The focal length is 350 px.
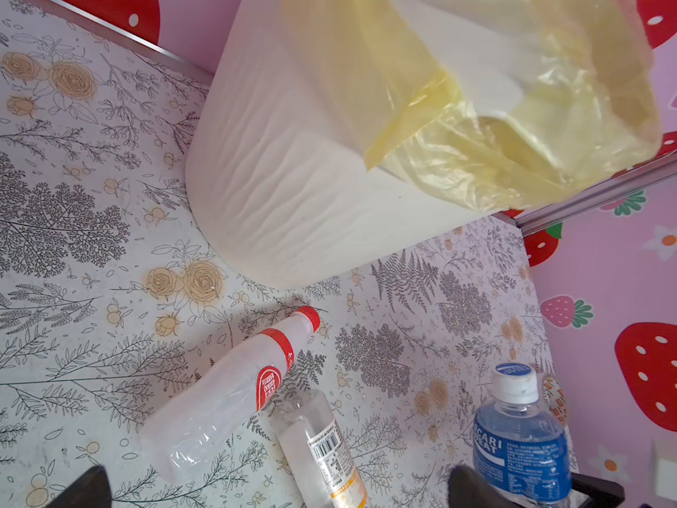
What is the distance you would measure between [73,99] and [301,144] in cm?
26.0

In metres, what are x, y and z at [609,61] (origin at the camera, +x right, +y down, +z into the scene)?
(0.192, -0.128, 0.301)

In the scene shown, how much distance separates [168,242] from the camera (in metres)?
0.325

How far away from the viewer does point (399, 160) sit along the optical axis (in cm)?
17.5

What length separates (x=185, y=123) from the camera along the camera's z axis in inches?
15.11

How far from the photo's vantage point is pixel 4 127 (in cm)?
26.4

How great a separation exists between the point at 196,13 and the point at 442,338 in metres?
0.519

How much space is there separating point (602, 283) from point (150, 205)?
0.856m

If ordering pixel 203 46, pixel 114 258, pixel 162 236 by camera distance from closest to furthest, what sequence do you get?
pixel 114 258 < pixel 162 236 < pixel 203 46

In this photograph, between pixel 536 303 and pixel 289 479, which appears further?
pixel 536 303

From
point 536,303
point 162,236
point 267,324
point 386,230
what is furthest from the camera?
point 536,303

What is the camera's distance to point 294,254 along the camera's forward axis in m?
0.304

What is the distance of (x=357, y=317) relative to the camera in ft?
1.498

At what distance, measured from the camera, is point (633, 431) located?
0.705 metres

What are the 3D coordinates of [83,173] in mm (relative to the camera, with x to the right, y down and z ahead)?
(-235, -70, 294)

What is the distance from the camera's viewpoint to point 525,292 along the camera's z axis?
31.06 inches

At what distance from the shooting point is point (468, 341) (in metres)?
0.600

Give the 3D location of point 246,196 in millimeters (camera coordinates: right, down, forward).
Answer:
(-76, -43, 275)

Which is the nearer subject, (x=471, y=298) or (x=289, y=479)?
(x=289, y=479)

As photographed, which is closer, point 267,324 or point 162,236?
point 162,236

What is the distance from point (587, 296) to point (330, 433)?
718mm

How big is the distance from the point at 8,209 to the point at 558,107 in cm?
36.3

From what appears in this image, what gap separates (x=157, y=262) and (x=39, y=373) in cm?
12.7
